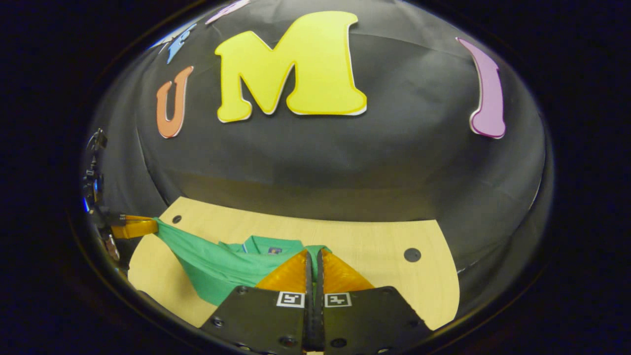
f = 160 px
**the depth at the collar at column 269, row 245?**
39.2cm

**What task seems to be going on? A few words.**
Handling or folding green cloth

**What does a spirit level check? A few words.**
Whether a surface is level

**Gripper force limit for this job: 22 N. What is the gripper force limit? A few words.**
22 N

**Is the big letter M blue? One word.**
No

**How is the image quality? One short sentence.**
It is a fairly clear fisheye view with dark, black corners.

